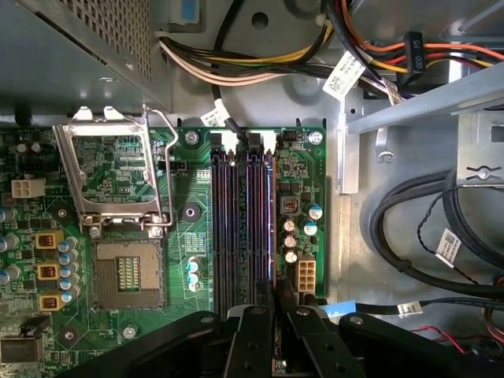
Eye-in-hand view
> For the processor socket, is its width over 4 in? Answer in JSON.
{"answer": false}
> what is distance between the processor socket located at x=127, y=272 and the white power connector located at x=306, y=276
[inches] Answer in JSON.
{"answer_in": 4}
> Tell me the distance from the viewpoint to the white power connector. [inches] Answer in JSON.
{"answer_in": 7}
